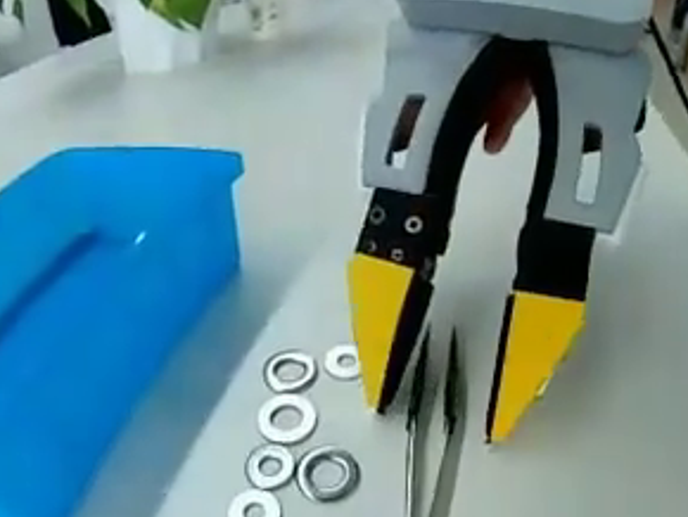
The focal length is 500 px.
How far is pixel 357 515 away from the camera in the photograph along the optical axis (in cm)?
12.8

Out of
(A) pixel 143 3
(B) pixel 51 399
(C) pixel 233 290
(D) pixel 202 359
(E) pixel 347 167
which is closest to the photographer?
(B) pixel 51 399

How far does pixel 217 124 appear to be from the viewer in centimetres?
39.6

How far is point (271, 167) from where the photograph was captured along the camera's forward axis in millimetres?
318

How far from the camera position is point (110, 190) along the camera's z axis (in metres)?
0.236

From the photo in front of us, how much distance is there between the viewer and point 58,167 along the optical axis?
231mm

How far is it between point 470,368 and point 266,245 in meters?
0.117

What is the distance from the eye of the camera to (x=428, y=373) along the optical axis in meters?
0.172

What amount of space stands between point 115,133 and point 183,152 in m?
0.243

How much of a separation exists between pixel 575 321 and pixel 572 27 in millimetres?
86

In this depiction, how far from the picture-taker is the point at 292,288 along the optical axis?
0.214 m

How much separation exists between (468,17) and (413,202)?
0.061 meters

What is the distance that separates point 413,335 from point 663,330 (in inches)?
4.82

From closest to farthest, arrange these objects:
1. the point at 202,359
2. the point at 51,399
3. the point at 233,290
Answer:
1. the point at 51,399
2. the point at 202,359
3. the point at 233,290

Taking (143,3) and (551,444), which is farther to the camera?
(143,3)

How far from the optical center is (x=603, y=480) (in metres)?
0.131

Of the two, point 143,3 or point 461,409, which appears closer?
point 461,409

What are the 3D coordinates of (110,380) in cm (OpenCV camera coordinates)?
(-7.6, 3.6, 14.6)

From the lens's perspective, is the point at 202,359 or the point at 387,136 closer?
the point at 387,136

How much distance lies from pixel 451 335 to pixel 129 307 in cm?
11.7

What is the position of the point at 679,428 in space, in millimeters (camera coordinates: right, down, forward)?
(121, 58, 144)

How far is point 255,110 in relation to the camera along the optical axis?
0.420m

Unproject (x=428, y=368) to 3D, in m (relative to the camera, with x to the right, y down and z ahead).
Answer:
(0.030, 0.039, 0.174)
